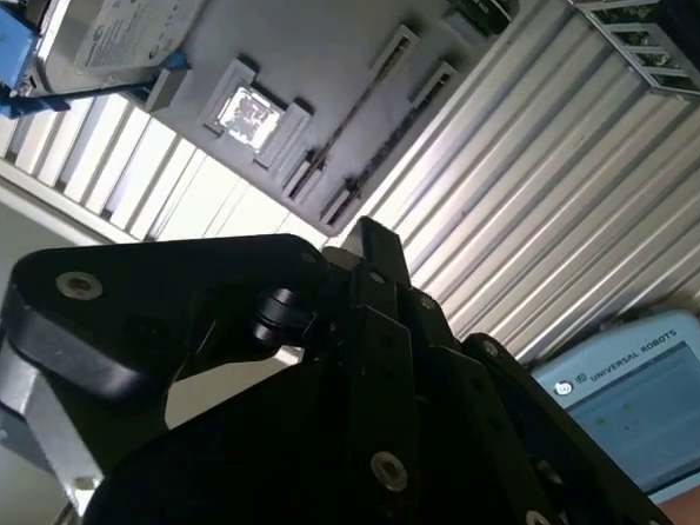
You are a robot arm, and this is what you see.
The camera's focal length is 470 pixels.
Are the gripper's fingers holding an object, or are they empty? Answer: The gripper's fingers do not appear to be holding any object.
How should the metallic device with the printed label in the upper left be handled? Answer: It should be held gently by its edges and should not be dropped or knocked.
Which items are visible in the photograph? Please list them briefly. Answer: Black gripper, grey board with slots, labelled metallic drive, ridged metal surface, teach pendant.
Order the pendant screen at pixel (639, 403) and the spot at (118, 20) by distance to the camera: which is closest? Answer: the spot at (118, 20)
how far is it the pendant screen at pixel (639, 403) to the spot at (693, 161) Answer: roughly 21.9 cm
